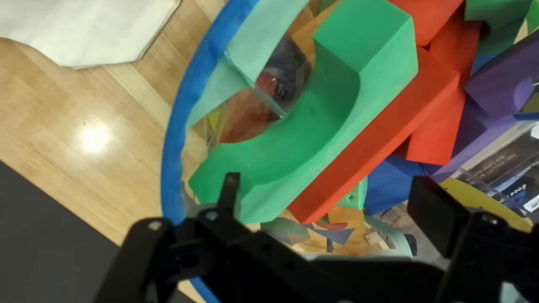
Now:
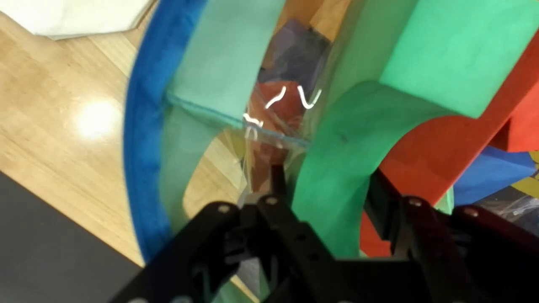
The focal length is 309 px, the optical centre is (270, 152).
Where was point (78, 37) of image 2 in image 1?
[95, 67]
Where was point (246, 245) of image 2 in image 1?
on the gripper
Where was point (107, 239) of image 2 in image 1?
[114, 238]
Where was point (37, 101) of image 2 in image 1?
[59, 119]
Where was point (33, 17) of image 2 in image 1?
[61, 52]
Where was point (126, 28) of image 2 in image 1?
[133, 59]
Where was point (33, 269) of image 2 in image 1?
[48, 266]
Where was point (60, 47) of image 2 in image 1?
[80, 75]
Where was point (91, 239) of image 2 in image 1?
[100, 238]
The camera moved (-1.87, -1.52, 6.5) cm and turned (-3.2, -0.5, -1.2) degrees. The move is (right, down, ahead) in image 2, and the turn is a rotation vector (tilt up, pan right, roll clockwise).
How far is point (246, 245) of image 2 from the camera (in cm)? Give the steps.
Match in image 1: it moves with the camera, so can't triangulate
Estimated depth ~ 11.6 cm
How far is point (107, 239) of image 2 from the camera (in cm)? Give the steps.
Match in image 1: (114, 238)
Lens distortion: small
Corrected for the turn = (114, 238) rotated by (3.2, 0.5, 1.2) degrees = (118, 216)
Shift in y = 216 - 239 = -23 px
Pixels from centre = 216 - 152 = 64 px
Depth = (focal length * move down - pixels from centre * move ahead) / shift = (309 * (-1.52) - 64 * 6.5) / (-23) = (-469.68 - 416) / (-23) = -885.68 / (-23) = 38.5 cm
